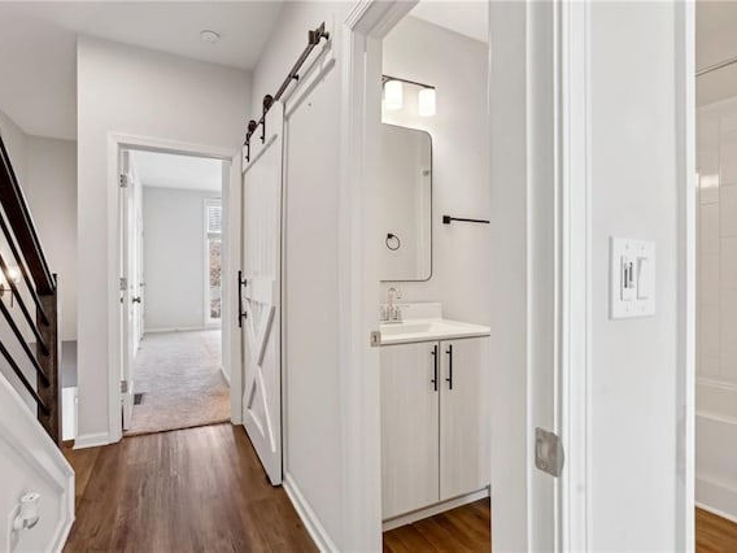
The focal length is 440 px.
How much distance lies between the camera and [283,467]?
2389mm

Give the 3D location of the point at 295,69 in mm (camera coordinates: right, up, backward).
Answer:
(-337, 961, -2038)

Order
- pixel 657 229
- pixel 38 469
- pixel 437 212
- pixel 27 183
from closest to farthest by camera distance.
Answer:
1. pixel 657 229
2. pixel 38 469
3. pixel 437 212
4. pixel 27 183

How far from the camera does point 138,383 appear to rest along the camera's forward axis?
4610 mm

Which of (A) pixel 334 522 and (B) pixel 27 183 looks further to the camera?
(B) pixel 27 183

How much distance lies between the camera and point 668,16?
735mm

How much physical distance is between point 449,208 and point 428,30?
1.08 metres

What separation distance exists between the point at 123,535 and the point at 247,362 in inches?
54.8

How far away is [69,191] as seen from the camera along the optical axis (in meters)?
5.89

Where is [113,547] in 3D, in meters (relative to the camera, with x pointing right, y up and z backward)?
(-1.07, -1.14, -1.89)

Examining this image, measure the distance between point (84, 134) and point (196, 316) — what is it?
19.8ft

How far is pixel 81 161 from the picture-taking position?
300 cm

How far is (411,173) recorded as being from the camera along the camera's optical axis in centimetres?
258

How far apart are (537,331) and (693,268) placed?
0.36 meters

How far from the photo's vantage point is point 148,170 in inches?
266

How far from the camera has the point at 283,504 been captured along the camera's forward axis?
87.2 inches

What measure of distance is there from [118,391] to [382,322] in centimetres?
198

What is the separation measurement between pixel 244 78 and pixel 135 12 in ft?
2.81

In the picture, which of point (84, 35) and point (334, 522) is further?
point (84, 35)

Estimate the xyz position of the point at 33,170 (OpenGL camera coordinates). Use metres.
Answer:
(-4.27, 1.35, -5.74)

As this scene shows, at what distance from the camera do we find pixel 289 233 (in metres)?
2.26

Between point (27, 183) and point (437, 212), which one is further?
point (27, 183)

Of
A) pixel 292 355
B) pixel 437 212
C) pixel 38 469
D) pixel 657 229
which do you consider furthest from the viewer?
pixel 437 212
